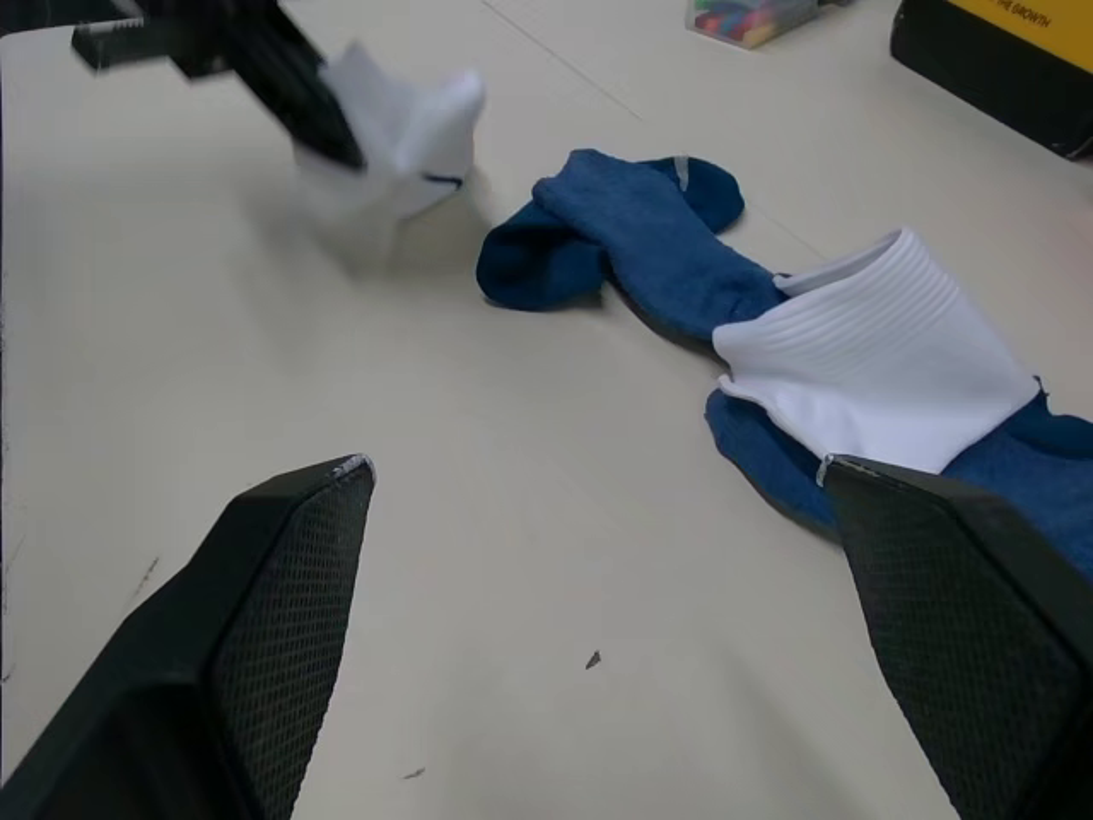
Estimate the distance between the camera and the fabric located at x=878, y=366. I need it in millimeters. 258 millimetres
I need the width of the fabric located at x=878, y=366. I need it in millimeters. 79 millimetres
